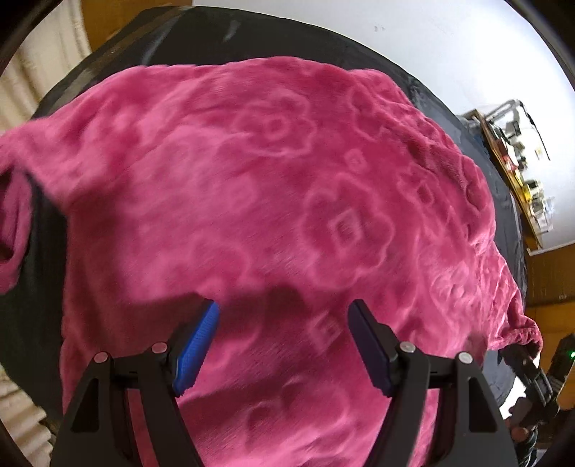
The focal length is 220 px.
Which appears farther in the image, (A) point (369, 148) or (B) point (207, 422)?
(A) point (369, 148)

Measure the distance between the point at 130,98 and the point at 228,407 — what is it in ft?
0.82

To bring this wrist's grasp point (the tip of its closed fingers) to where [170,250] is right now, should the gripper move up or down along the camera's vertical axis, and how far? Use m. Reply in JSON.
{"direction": "up", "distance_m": 0.030}

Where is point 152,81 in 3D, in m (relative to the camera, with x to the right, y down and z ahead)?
(-0.126, -0.152, 0.139)

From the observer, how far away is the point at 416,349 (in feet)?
0.23

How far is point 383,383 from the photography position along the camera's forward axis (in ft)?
0.21

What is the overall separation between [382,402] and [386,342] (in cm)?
7.9

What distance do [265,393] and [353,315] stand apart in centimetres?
6.9

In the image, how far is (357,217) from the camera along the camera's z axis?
158 millimetres

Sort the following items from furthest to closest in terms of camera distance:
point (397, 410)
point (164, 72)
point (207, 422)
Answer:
point (164, 72) → point (207, 422) → point (397, 410)

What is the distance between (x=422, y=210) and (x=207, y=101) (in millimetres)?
213

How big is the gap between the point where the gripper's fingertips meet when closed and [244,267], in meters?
0.03

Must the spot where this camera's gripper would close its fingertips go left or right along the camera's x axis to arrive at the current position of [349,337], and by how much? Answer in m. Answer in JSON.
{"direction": "right", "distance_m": 0.041}

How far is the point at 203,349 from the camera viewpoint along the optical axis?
0.09 m

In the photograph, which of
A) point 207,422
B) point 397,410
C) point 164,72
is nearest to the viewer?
point 397,410

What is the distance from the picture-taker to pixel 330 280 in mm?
143

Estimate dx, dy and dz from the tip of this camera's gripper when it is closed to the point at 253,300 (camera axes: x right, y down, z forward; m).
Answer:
(-0.019, 0.000, 0.000)

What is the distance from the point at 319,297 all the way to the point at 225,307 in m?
0.06

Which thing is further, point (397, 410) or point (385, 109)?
point (385, 109)

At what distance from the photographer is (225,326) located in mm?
122

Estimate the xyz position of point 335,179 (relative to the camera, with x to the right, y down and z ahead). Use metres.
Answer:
(0.038, -0.048, 0.162)

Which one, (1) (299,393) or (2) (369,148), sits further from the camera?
(2) (369,148)

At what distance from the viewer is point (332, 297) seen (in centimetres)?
14.0

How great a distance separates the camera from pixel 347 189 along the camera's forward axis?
16.2 centimetres

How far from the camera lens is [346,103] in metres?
0.17

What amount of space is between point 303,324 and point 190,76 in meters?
0.24

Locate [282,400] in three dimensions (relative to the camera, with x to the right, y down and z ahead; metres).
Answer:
(-0.002, 0.092, 0.106)
